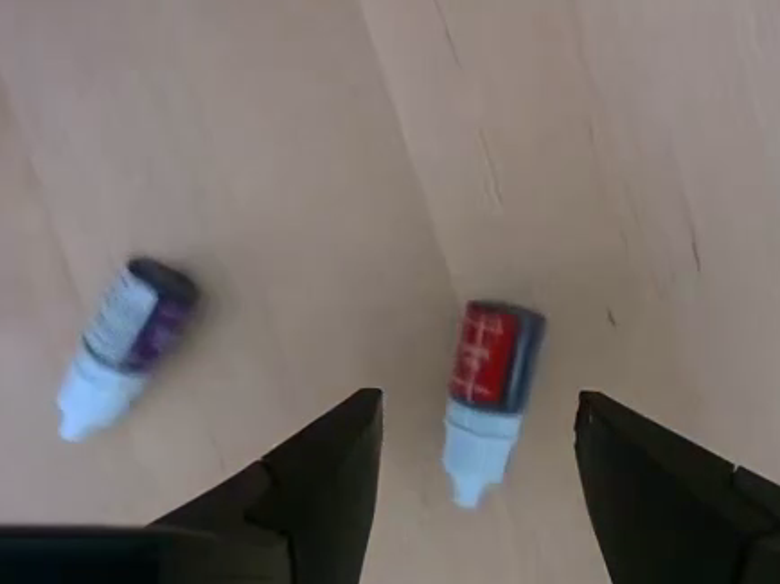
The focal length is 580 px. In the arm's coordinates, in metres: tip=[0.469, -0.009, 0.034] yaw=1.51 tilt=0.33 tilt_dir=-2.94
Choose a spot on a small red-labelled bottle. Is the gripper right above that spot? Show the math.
Small red-labelled bottle: pixel (502, 327)
Going straight down, the gripper lands at: (476, 392)
Error right in the image ≈ 0.006 m
Error up in the image ≈ 0.014 m
Image right, in the arm's axes = (cos(yaw), sin(yaw)) = (cos(1.51), sin(1.51)) = (0.061, 0.998)
Image up, in the arm's axes = (-sin(yaw), cos(yaw)) = (-0.998, 0.061)
Move = error right * image right + error up * image up = 0.006 * (0.061, 0.998) + 0.014 * (-0.998, 0.061) = (-0.014, 0.007) m
Goal = tip + move = (0.469, -0.009) + (-0.014, 0.007) = (0.455, -0.002) m
Length of the move = sqrt((-0.014)^2 + 0.007^2) = 0.016 m
Lined up (within 0.02 m)? 0.016 < 0.02, so yes
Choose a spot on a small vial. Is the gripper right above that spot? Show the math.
Small vial: pixel (135, 327)
Going straight down, the gripper lands at: (476, 392)
Error right in the image ≈ -0.082 m
Error up in the image ≈ 0.015 m
Image right, in the arm's axes = (cos(yaw), sin(yaw)) = (cos(1.51), sin(1.51)) = (0.061, 0.998)
Image up, in the arm's axes = (-sin(yaw), cos(yaw)) = (-0.998, 0.061)
Move = error right * image right + error up * image up = -0.082 * (0.061, 0.998) + 0.015 * (-0.998, 0.061) = (-0.020, -0.081) m
Goal = tip + move = (0.469, -0.009) + (-0.020, -0.081) = (0.449, -0.090) m
Length of the move = sqrt((-0.020)^2 + (-0.081)^2) = 0.083 m
Lined up (within 0.02 m)? 0.083 >= 0.02, so no
